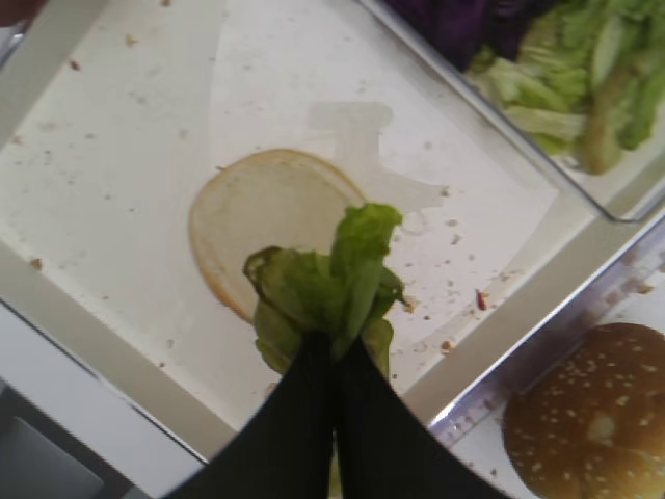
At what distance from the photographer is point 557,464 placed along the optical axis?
0.669 ft

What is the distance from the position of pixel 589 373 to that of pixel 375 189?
0.124m

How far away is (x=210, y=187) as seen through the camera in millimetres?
246

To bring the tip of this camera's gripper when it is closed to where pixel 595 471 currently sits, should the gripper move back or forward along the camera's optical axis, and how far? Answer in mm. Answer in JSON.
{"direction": "forward", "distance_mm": 71}

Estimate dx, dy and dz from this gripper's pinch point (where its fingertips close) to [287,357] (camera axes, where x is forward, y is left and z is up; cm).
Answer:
(0.2, 1.1, 0.4)

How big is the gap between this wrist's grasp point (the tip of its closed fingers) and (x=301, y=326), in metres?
0.014

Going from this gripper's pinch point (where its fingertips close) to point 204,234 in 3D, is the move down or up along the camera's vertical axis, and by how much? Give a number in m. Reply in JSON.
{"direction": "up", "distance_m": 0.033}

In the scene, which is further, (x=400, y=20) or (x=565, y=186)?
(x=565, y=186)

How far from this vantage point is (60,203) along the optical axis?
0.258 m

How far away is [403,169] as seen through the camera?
24.8 cm

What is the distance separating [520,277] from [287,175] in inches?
5.04

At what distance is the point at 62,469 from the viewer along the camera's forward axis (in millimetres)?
310

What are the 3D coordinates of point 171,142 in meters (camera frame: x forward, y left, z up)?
(0.249, 0.080, 0.044)

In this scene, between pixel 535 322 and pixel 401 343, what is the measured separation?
67 millimetres

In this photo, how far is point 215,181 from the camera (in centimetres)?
24.5

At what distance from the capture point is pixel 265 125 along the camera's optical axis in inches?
9.67

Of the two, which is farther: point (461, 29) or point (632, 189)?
point (632, 189)

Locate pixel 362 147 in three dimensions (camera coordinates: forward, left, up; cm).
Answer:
(24.6, -1.3, 4.2)

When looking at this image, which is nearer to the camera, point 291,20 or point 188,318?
point 291,20

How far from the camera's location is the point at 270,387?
0.277 metres

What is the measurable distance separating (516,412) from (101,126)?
23.9 cm

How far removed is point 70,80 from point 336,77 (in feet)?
0.417

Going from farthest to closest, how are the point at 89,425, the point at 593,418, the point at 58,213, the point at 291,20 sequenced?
the point at 89,425 → the point at 58,213 → the point at 291,20 → the point at 593,418

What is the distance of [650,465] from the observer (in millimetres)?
181

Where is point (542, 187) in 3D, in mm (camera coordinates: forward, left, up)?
(248, -101, 22)

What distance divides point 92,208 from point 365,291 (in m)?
0.196

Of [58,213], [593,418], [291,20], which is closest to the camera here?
[593,418]
